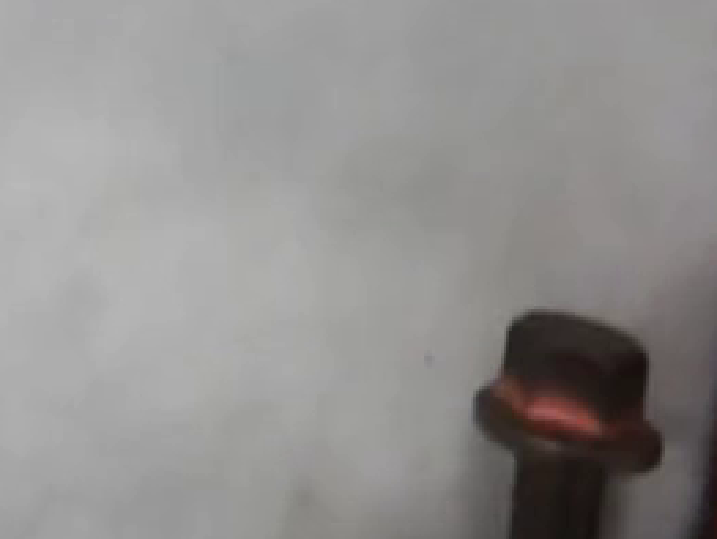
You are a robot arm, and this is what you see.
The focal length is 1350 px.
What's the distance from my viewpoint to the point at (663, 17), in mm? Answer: 131 mm.
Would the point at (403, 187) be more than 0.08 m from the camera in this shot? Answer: Yep.
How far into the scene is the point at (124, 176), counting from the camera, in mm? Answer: The depth is 131 mm.
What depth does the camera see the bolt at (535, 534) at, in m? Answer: I'd estimate 0.127 m.
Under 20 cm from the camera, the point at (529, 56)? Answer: Yep.
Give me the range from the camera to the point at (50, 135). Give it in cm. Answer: Approximately 13.1 cm.
